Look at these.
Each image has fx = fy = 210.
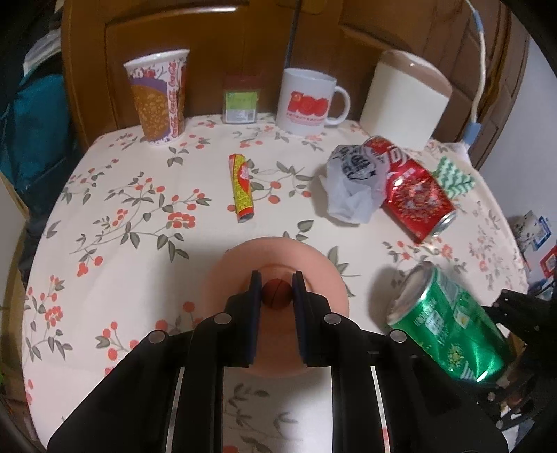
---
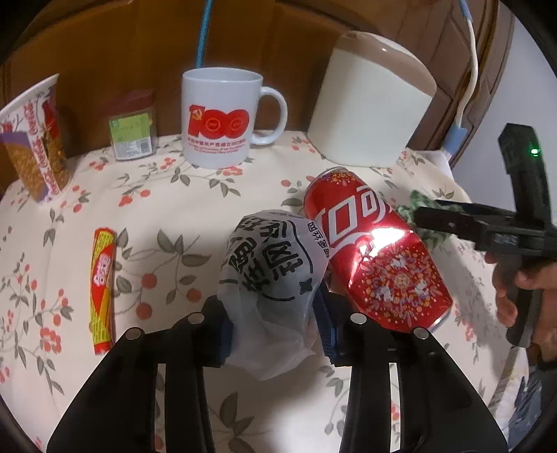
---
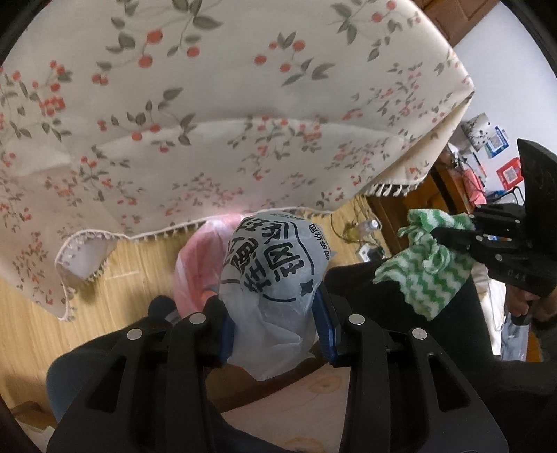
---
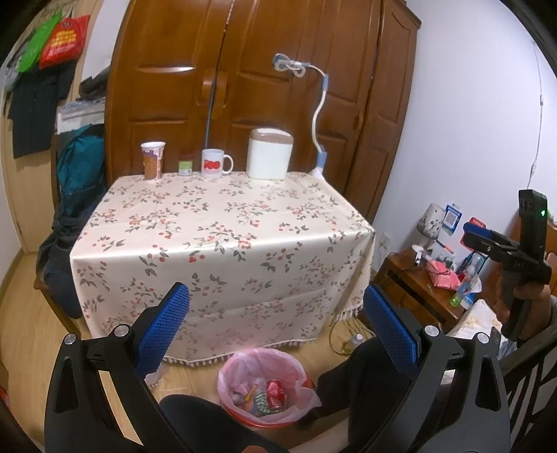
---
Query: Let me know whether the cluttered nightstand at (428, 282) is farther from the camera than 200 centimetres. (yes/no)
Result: No.
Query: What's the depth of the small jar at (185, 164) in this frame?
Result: 70.5 centimetres.
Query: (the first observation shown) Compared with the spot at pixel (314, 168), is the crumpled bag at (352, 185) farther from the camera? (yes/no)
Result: No.
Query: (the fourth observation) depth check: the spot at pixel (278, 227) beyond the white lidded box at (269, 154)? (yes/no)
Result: No.
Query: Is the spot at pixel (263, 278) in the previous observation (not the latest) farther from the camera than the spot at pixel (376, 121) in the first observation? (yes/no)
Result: No.
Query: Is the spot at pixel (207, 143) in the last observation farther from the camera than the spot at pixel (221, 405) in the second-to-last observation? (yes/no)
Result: Yes.
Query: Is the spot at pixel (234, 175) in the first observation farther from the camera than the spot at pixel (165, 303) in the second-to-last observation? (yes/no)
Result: No.
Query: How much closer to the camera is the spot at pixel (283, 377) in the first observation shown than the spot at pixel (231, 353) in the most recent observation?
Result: 55.1 centimetres.
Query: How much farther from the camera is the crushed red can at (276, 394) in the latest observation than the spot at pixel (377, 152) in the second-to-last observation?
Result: 30.9 centimetres.
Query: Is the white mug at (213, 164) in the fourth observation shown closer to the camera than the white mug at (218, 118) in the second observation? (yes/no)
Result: No.
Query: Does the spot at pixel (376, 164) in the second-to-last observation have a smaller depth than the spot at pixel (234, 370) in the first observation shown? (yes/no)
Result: No.
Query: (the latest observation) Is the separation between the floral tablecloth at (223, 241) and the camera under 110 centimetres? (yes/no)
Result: Yes.
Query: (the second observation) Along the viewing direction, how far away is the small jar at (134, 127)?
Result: 17.1 centimetres.
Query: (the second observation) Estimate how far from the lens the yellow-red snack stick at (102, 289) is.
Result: 10.0 centimetres.
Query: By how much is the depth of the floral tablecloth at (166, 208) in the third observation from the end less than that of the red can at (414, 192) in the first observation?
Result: 3.1 centimetres.
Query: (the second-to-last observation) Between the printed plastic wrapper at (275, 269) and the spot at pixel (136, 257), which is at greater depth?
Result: The spot at pixel (136, 257).
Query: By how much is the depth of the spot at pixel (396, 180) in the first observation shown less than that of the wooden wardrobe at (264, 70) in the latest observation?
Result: 45.7 centimetres.
